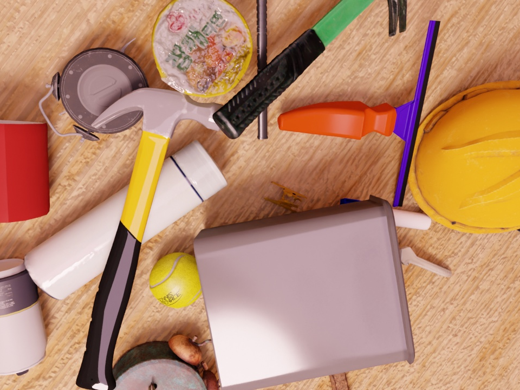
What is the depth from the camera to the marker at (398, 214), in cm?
68.6
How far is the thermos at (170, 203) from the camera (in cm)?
56.7
